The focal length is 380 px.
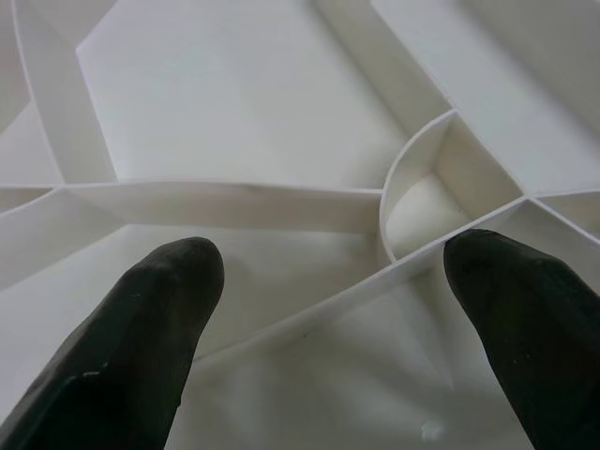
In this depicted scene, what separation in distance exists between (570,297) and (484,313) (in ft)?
0.073

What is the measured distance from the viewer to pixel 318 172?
14.3 cm

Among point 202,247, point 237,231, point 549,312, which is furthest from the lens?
point 237,231

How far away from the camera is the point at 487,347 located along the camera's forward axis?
0.085m

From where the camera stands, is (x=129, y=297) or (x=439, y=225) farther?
(x=439, y=225)

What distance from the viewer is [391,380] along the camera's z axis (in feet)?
0.360

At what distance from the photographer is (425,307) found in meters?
0.112

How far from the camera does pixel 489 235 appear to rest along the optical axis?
90 millimetres

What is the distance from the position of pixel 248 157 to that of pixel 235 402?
91 mm

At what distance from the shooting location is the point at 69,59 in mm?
189

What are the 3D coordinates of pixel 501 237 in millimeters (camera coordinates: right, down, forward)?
(45, 3, 87)

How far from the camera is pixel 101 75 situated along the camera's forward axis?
0.190 m

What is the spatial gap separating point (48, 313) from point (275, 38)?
149 millimetres

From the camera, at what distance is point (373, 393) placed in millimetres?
110

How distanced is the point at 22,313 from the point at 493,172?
0.171 meters

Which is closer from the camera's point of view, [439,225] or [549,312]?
[549,312]

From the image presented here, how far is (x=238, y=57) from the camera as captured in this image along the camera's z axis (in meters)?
0.178

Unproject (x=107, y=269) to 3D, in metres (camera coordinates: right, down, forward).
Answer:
(-0.071, 0.016, 0.136)

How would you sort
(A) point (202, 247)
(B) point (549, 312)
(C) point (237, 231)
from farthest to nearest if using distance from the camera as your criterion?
(C) point (237, 231) > (A) point (202, 247) > (B) point (549, 312)

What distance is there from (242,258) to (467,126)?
0.081m

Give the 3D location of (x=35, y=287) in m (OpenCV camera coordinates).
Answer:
(-0.103, 0.024, 0.145)

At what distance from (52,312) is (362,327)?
11.2 centimetres

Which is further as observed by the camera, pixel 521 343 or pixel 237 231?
pixel 237 231
